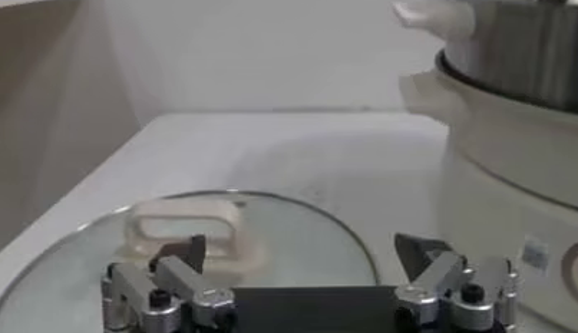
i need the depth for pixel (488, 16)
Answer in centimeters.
Approximately 28.5 centimeters.

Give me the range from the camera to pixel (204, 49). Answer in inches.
Approximately 28.3 inches.

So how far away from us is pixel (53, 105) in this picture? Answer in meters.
Approximately 0.781 meters.

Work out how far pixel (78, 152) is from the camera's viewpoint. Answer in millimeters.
Approximately 816 millimeters.

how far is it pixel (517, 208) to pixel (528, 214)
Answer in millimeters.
Approximately 8 millimeters.

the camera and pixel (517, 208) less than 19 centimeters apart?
No.

